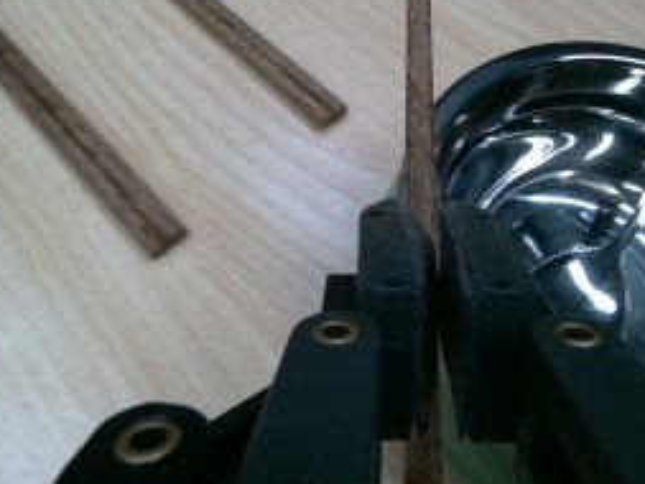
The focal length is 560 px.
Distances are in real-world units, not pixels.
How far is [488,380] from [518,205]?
4.68 inches

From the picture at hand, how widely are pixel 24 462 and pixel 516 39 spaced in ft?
0.795

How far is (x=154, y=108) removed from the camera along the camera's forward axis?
22.0 cm

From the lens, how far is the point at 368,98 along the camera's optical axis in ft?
0.737

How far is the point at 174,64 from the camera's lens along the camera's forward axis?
230 millimetres

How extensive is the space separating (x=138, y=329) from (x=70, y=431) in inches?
1.32

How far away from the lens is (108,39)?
23.6 centimetres

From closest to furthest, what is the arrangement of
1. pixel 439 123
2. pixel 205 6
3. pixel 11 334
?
pixel 439 123 < pixel 11 334 < pixel 205 6

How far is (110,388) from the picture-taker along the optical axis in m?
0.174

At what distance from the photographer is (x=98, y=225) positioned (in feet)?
0.648

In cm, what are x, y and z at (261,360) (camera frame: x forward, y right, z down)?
(17.8, -1.9, 3.7)

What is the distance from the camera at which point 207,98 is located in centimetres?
22.3

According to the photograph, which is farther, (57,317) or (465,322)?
(57,317)

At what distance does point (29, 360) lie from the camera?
0.582 ft

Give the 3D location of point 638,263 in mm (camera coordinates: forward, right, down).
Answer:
(175, 106, 7)

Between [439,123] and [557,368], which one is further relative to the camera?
[439,123]

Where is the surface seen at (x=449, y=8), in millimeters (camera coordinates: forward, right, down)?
(249, 59, -108)

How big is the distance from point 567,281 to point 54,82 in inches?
8.00

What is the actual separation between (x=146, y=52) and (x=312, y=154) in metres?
0.084

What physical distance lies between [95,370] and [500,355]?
0.456 ft

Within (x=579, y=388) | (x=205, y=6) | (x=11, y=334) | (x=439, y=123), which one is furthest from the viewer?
(x=205, y=6)

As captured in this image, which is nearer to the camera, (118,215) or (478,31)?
(118,215)

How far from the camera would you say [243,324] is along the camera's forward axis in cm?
18.3
